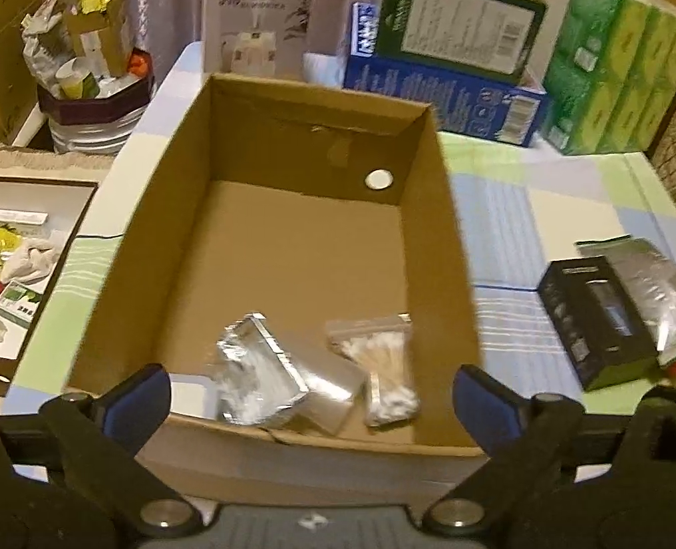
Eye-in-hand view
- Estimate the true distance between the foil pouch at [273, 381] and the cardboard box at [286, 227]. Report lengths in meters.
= 0.200
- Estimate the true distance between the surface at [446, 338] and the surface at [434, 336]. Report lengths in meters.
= 0.030
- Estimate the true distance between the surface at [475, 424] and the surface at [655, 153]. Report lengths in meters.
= 0.913
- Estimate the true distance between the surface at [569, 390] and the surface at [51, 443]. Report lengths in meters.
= 0.432
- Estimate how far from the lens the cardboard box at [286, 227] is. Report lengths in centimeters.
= 48.5
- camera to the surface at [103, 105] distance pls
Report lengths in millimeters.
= 1000
